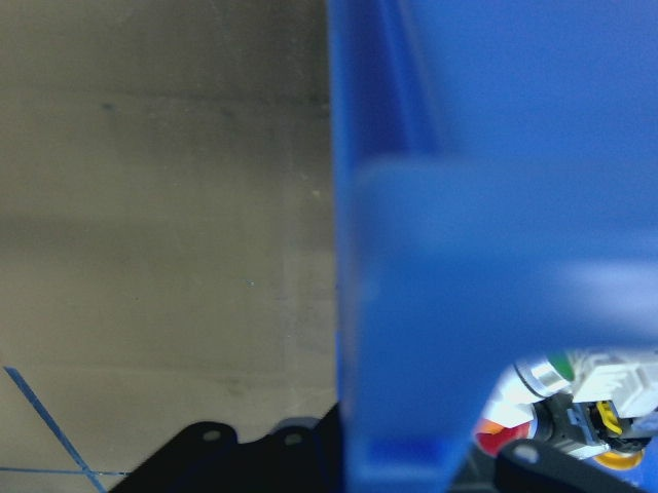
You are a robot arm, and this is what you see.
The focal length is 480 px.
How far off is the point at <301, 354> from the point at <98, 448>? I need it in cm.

27.5 centimeters

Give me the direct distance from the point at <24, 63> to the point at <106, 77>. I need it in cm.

3.7 centimeters

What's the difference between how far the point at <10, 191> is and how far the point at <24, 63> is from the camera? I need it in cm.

4.9 centimeters

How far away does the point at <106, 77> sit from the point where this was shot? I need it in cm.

22.6 centimeters

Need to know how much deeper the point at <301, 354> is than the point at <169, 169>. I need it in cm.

11.9 centimeters

